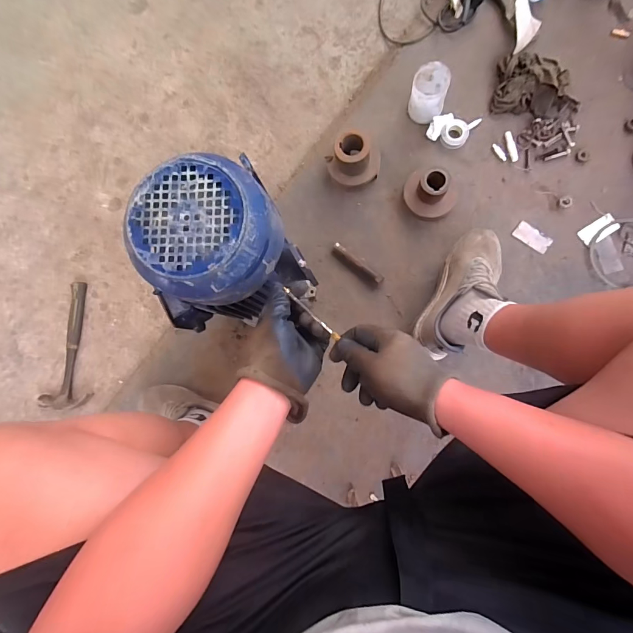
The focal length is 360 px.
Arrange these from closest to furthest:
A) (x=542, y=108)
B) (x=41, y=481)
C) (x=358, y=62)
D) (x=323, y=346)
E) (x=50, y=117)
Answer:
(x=41, y=481)
(x=323, y=346)
(x=542, y=108)
(x=358, y=62)
(x=50, y=117)

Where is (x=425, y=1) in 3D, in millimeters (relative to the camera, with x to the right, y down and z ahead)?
(278, -807, 931)

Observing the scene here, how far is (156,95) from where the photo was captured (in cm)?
100.7

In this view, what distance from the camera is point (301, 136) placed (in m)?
0.935

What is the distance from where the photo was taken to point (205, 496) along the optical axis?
0.326 meters

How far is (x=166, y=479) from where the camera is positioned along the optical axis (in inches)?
12.81

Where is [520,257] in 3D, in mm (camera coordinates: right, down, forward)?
(465, -135, 830)

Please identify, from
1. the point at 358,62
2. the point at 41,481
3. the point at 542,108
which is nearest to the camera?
the point at 41,481

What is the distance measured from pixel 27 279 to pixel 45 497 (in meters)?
0.908

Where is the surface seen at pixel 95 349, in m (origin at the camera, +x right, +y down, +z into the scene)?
(-0.580, 0.087, 0.953)

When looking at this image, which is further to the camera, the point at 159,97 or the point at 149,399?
the point at 159,97

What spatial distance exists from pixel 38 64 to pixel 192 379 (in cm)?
103.3

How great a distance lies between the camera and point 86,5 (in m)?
1.064

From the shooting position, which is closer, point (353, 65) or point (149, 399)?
point (149, 399)

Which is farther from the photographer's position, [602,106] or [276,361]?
[602,106]

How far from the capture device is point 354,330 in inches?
17.37

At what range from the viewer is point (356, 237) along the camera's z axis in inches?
34.46

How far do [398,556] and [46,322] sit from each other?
1059mm

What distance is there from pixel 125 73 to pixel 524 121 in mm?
1067

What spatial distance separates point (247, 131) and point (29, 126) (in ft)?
2.135

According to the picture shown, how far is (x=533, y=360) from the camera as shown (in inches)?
20.00

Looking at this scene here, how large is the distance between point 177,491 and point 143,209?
32.1 centimetres

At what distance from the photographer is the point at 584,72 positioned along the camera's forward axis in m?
0.855
